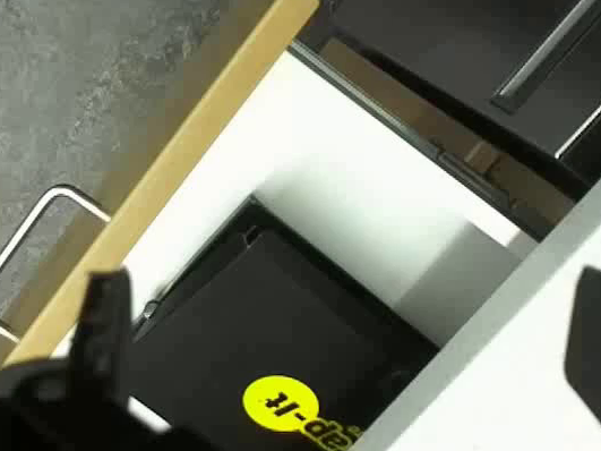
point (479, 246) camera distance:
56 centimeters
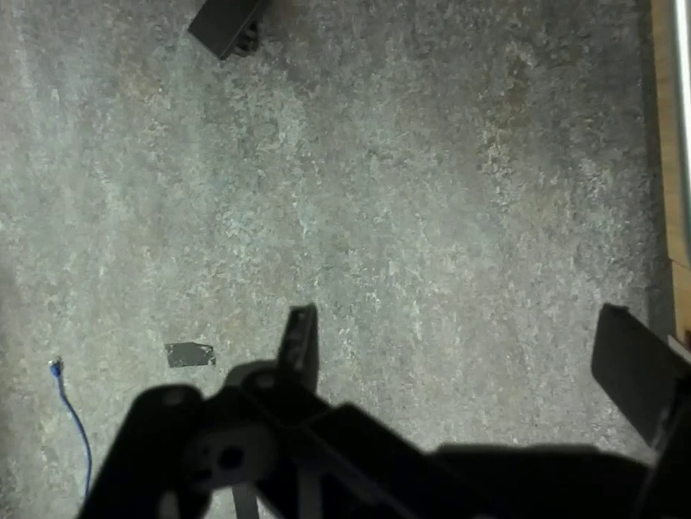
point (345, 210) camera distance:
89 centimeters
